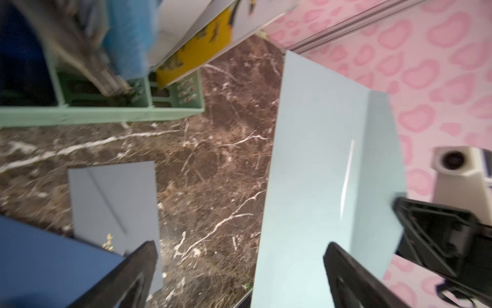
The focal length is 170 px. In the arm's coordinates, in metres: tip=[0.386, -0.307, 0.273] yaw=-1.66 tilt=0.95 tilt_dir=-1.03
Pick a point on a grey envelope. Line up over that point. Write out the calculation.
Grey envelope: pixel (113, 194)
Spot straight below the gripper: (116, 192)
Gap right in the image ~ -0.004 m
Gap up in the image ~ -0.001 m
Image right, in the arm's axes = (cos(yaw), sin(yaw)) = (cos(-1.66), sin(-1.66)) = (-0.089, -0.996)
Image up, in the arm's axes = (-sin(yaw), cos(yaw)) = (0.996, -0.089)
Move = gap right * image right + gap up * image up = -0.004 * (-0.089, -0.996) + (-0.001) * (0.996, -0.089) = (-0.001, 0.004) m
Goal = tip + move = (0.386, -0.307) + (-0.001, 0.004) = (0.385, -0.303) m
Distance to move = sqrt((-0.001)**2 + 0.004**2) = 0.004 m
Lined up to begin with (within 0.02 m)? 0.004 < 0.02, so yes
